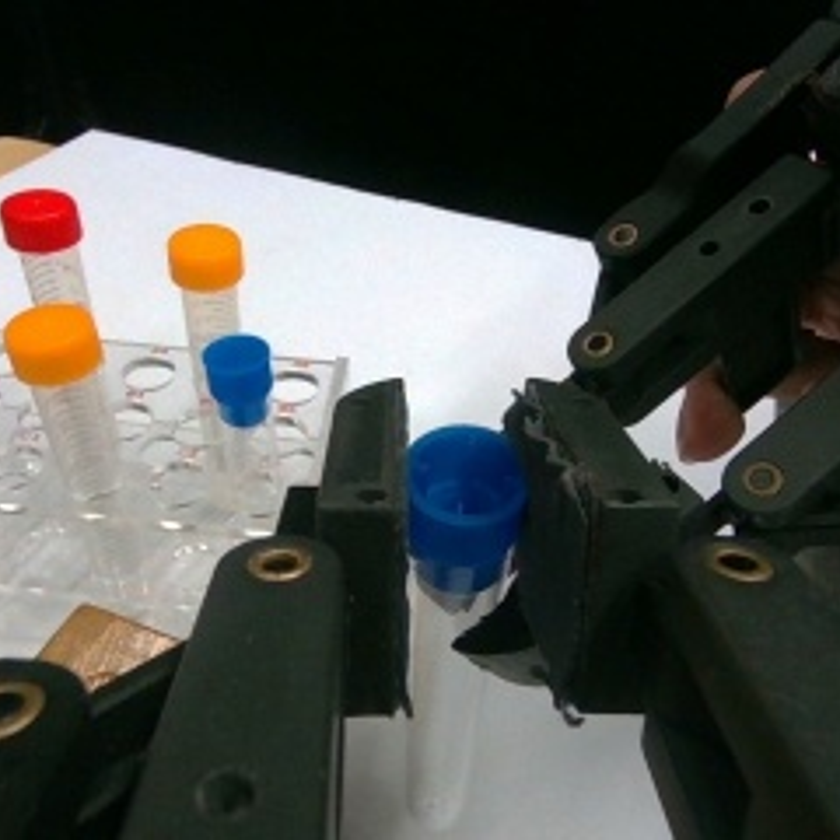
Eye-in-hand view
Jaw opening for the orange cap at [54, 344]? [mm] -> That'd be about 21 millimetres.
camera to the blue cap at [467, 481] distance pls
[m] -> Approximately 0.095 metres.
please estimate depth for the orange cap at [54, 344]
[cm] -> I'd estimate 17.7 centimetres.
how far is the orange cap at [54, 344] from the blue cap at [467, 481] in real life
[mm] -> roughly 123 millimetres
